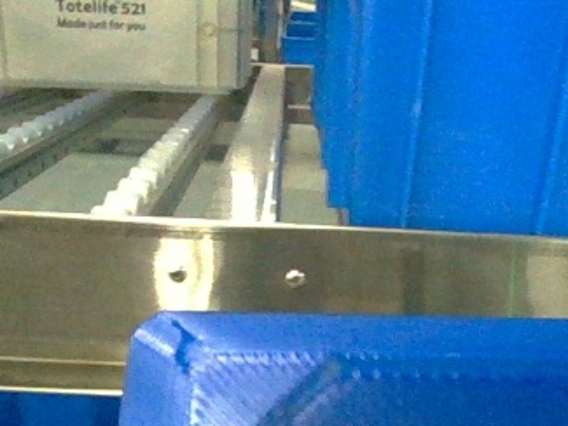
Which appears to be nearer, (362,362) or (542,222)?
(362,362)

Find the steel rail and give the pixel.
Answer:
[242, 287]

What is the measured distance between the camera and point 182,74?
0.985 meters

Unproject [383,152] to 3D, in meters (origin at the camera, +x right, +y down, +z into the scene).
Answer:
(0.047, -0.027, 0.336)

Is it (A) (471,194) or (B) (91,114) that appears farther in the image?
(B) (91,114)

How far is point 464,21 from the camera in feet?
1.040

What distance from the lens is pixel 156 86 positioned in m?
0.989

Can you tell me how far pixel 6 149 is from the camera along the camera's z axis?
24.80 inches

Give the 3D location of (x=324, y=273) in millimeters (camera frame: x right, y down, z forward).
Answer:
(19, 29, 337)

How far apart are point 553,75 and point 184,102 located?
0.743 meters

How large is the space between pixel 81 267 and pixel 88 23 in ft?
2.312

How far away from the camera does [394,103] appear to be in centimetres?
33.0

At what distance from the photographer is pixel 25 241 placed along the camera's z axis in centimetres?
33.6

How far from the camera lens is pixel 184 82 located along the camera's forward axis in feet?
3.240

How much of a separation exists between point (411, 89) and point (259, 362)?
0.893ft

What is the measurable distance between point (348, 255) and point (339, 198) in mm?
42

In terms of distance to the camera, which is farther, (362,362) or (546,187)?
(546,187)

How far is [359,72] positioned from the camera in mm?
329
